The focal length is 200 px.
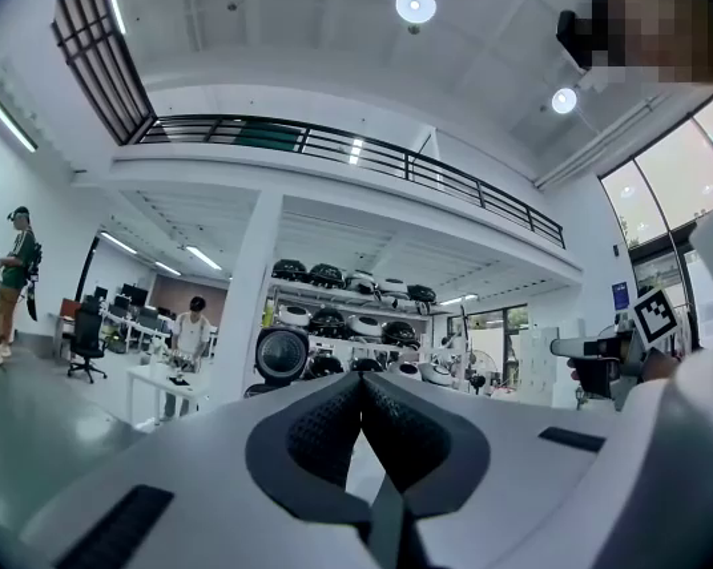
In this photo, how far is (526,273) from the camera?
11.394 ft

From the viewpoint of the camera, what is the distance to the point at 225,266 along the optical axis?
5179 mm

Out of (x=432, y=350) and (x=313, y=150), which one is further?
(x=313, y=150)

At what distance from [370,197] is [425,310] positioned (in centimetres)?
123.9

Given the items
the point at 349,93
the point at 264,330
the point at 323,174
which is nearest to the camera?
the point at 264,330

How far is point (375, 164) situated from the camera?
2.355 m

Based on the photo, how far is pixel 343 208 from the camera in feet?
6.110

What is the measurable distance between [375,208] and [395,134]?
4.001 m

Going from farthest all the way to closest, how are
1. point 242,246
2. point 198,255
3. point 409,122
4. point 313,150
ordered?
1. point 409,122
2. point 198,255
3. point 313,150
4. point 242,246

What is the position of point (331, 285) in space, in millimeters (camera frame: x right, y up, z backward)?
(-212, -6, -1719)

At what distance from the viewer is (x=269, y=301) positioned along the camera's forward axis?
1.635m

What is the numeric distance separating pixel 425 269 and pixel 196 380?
394.2 cm

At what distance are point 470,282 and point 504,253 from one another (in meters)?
1.714

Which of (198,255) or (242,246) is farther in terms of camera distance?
(198,255)

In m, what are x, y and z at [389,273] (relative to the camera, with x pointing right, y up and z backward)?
(0.686, 0.237, -4.198)

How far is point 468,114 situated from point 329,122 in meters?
3.271

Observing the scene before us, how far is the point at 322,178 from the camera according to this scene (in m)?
1.843

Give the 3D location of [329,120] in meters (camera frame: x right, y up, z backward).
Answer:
(-0.681, 4.083, -4.125)

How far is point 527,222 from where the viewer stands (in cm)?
288.7

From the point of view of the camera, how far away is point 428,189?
2016 mm

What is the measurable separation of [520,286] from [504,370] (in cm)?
232.0

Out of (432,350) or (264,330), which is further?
(432,350)

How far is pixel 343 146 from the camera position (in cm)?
228.0
